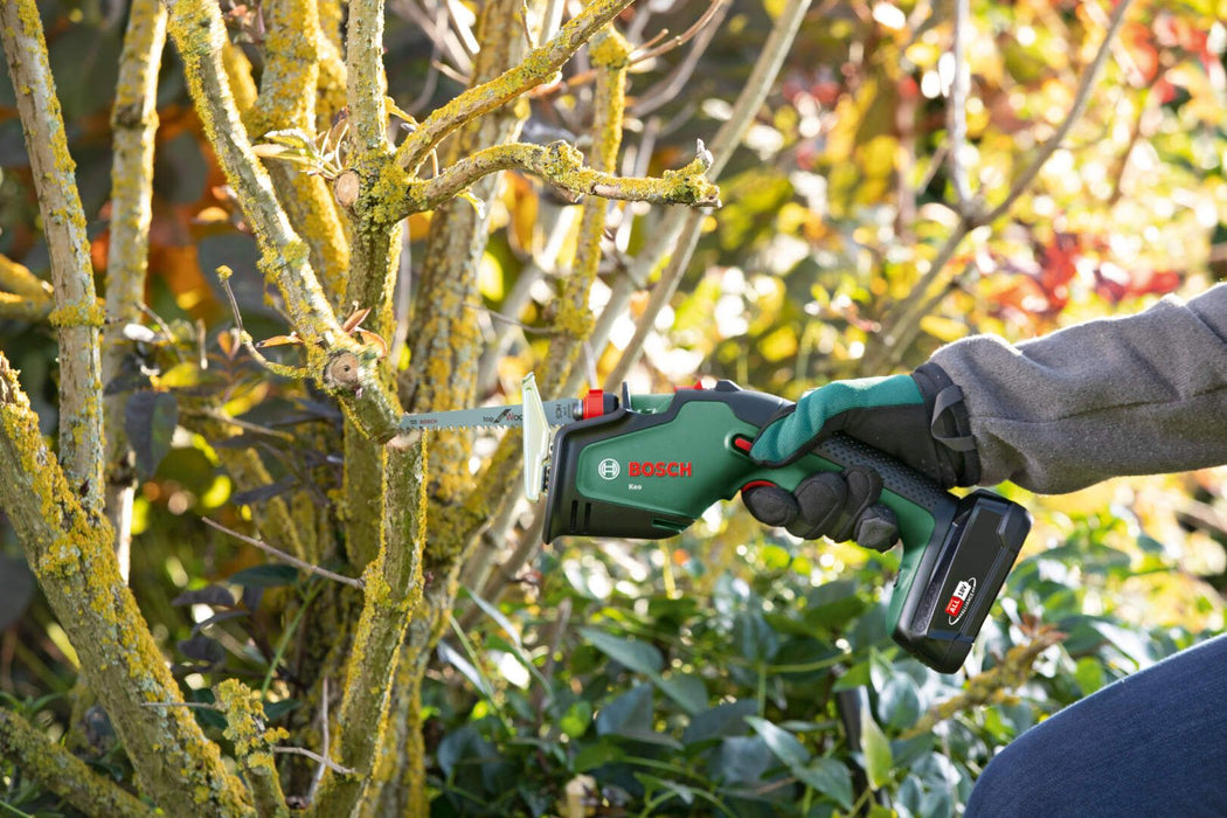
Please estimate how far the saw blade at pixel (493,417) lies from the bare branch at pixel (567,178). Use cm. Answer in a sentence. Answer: In the real scene, the saw blade at pixel (493,417) and the bare branch at pixel (567,178) are separated by 26.9 centimetres, point to point.
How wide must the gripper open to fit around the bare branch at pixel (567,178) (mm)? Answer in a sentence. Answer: The breadth of the bare branch at pixel (567,178) is about 29 millimetres.
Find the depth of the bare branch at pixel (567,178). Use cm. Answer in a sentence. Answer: In this image, the depth of the bare branch at pixel (567,178) is roughly 113.2 centimetres.
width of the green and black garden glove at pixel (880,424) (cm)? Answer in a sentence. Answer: The green and black garden glove at pixel (880,424) is approximately 12.9 centimetres in width.
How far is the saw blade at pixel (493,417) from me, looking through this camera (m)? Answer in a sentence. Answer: The saw blade at pixel (493,417) sits 1.347 metres from the camera.
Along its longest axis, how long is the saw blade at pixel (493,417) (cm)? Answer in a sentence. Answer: The real-world length of the saw blade at pixel (493,417) comes to approximately 13.7 centimetres.
